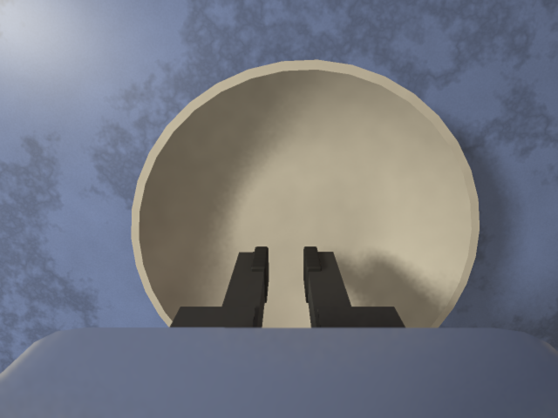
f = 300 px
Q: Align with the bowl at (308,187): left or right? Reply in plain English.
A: From the hand's current position, the bowl at (308,187) is to the right.
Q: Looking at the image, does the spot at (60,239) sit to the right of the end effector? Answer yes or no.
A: no
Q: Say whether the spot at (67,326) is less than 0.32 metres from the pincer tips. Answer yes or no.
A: yes
